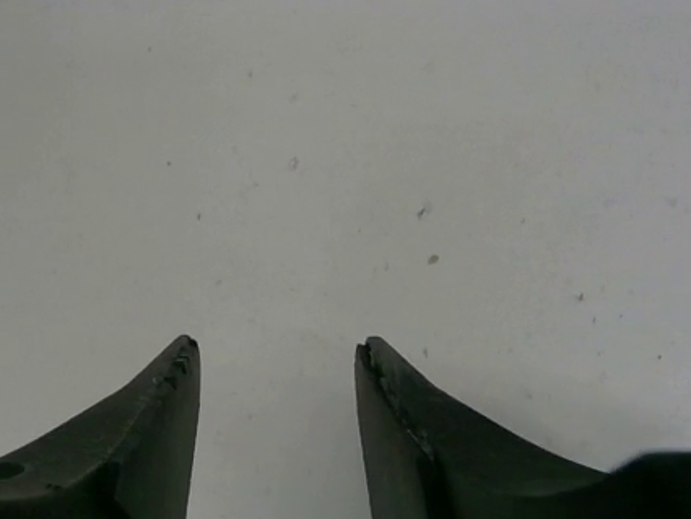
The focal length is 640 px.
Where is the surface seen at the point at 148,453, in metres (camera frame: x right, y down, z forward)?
(-0.027, 0.026, 0.085)

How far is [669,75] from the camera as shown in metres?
0.31

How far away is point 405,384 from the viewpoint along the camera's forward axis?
4.41 inches

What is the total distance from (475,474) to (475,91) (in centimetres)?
30.2

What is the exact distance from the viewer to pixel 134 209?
42.2cm

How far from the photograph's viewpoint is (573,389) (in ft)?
0.92

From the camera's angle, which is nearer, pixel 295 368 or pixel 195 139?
pixel 295 368

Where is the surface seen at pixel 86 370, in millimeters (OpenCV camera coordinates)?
(-164, 70, 393)

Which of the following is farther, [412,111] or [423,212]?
[412,111]

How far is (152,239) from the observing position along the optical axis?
407 millimetres

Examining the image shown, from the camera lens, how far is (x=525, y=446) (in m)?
0.09

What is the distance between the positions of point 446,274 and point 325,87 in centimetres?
14.5

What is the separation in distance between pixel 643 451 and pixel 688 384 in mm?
32

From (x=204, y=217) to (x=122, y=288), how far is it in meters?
0.07

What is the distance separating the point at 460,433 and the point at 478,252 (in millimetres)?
233

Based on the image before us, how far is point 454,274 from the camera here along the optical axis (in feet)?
1.04

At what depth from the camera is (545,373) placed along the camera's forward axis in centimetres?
28.7

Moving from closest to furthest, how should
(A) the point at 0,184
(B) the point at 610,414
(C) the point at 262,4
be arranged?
(B) the point at 610,414, (C) the point at 262,4, (A) the point at 0,184

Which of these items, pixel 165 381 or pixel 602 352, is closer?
pixel 165 381

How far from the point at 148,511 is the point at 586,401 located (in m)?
0.23

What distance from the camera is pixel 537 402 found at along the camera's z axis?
0.28 metres

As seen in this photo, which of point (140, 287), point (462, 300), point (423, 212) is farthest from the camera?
point (140, 287)

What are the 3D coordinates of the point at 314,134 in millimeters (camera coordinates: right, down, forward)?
(-19, -75, 381)
